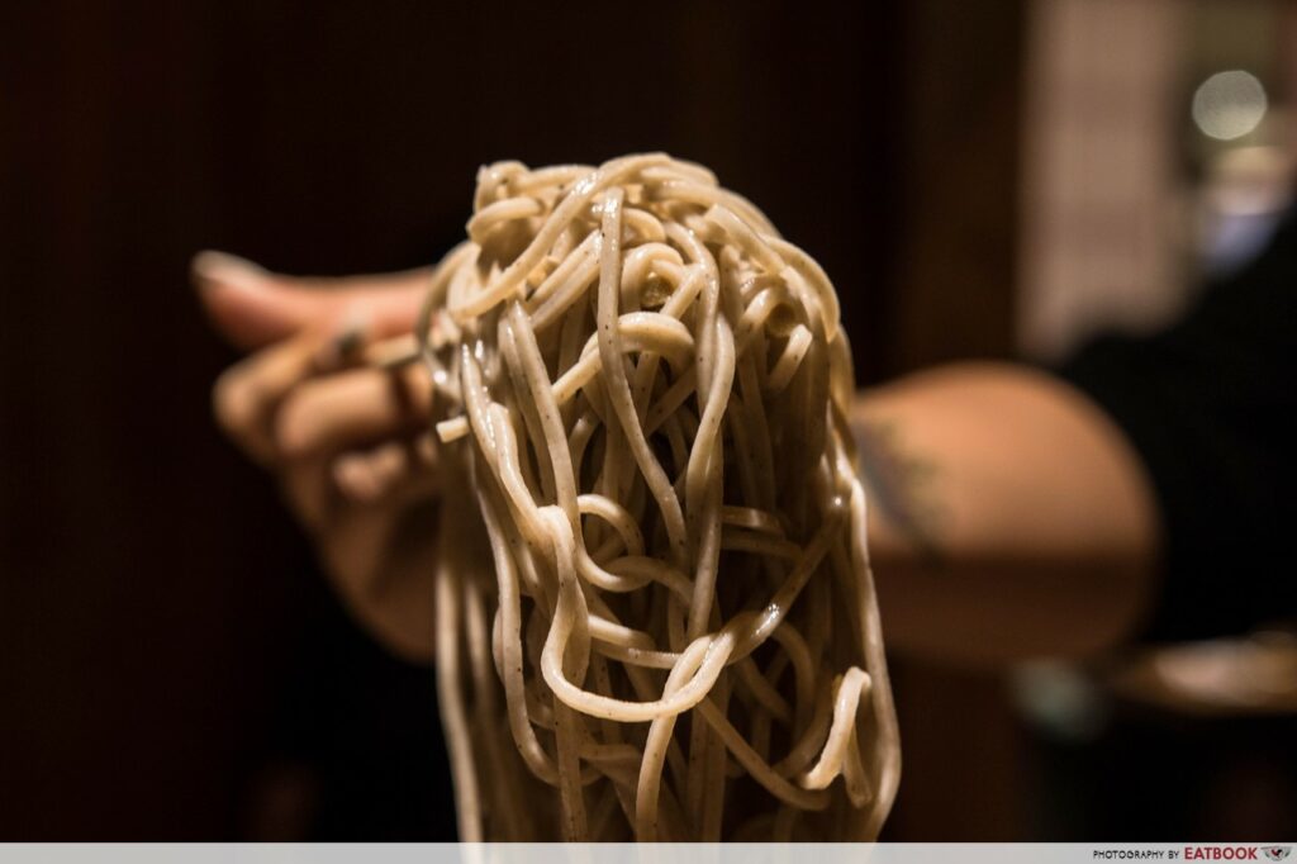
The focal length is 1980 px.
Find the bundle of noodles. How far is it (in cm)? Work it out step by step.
Location: (652, 518)
Opposite edges: (595, 170), (699, 840)
Apparent size = sqrt((699 - 595)**2 + (840 - 170)**2) = 678 px
Physical size ~ 17.0 cm
Distance = focal length * physical size / apparent size = 1980 * 17.0 / 678 = 49.6 cm
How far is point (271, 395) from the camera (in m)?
0.72
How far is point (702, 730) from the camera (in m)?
0.50
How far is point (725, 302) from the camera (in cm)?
49.3
